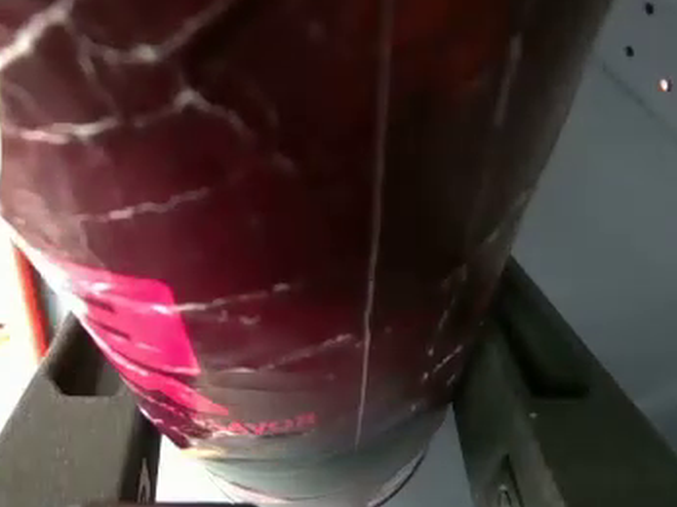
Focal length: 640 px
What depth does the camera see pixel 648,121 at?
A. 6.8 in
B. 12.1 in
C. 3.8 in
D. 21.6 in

B.

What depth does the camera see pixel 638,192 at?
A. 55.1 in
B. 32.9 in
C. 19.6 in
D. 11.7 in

D.

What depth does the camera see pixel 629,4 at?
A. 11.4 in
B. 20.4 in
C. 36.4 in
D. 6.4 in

A.

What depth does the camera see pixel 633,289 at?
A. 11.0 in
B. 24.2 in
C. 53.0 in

A.

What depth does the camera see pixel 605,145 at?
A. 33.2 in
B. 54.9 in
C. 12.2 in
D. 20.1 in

C.

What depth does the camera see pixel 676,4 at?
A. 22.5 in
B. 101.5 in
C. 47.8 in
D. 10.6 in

D.

